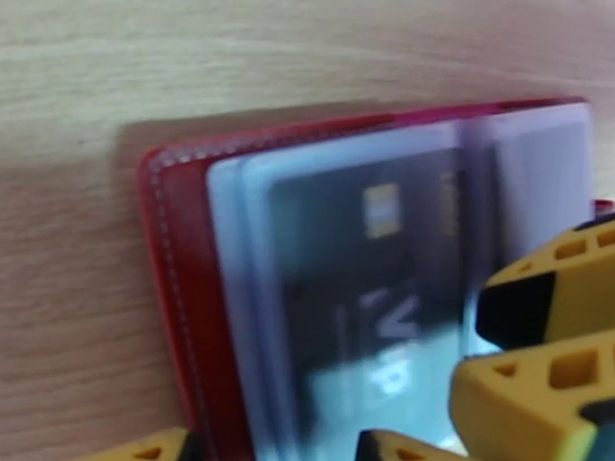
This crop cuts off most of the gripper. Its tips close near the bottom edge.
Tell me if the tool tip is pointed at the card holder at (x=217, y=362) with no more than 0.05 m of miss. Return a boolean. true
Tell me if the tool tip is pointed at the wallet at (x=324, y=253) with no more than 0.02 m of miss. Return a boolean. false
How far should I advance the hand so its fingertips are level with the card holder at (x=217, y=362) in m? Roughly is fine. 0.01
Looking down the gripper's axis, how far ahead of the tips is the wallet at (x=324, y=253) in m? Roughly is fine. 0.02
